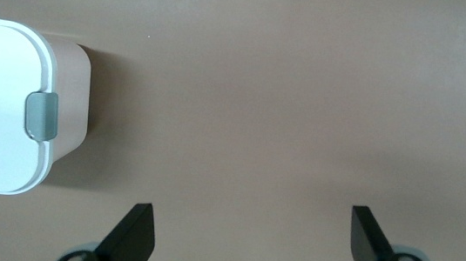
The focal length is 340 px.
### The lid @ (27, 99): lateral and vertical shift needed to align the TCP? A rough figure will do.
Roughly 32 cm left and 2 cm up.

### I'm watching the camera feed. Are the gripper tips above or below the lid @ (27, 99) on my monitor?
In the shot, the gripper tips are below the lid @ (27, 99).

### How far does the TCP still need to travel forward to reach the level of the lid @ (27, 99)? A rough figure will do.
Close to 29 cm.

